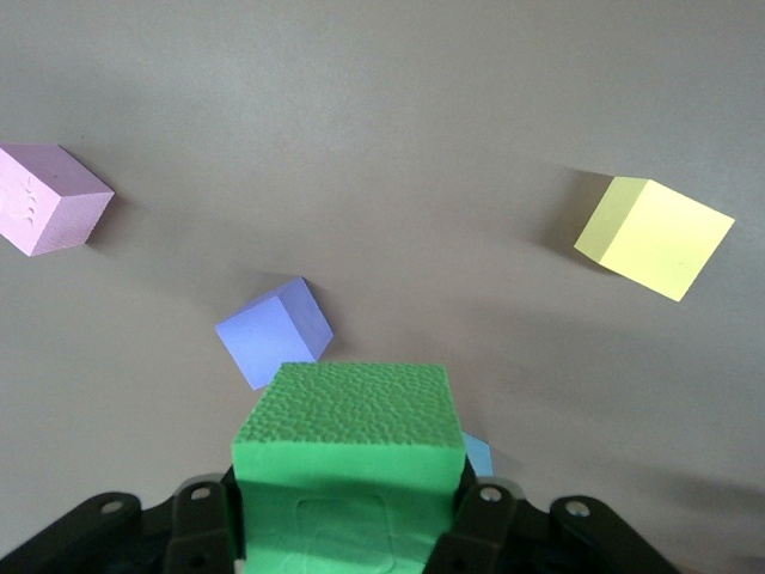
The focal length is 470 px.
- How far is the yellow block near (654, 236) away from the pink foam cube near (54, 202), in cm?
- 42.6 cm
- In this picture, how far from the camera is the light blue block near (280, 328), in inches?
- 13.8 in
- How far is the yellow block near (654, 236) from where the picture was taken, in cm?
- 29.6 cm
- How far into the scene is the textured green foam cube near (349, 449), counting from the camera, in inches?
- 4.5 in
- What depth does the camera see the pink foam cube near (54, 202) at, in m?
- 0.345 m
